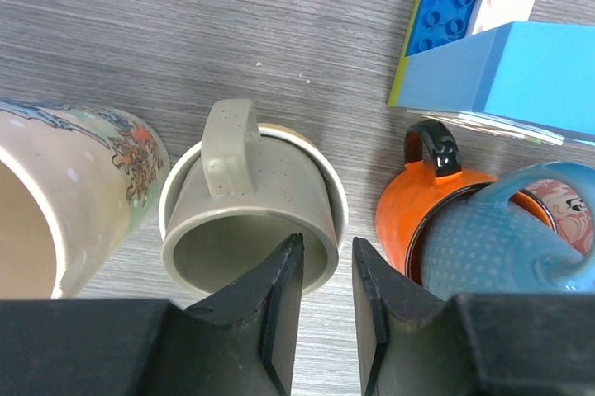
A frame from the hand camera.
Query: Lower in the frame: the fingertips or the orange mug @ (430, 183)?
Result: In the frame, the fingertips appear lower than the orange mug @ (430, 183).
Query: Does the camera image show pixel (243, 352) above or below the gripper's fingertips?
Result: In the camera image, pixel (243, 352) is below the gripper's fingertips.
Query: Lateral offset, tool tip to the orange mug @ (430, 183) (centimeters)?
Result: 5.8 centimeters to the right, roughly.
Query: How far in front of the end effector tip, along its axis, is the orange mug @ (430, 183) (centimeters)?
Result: 5.3 centimeters more.
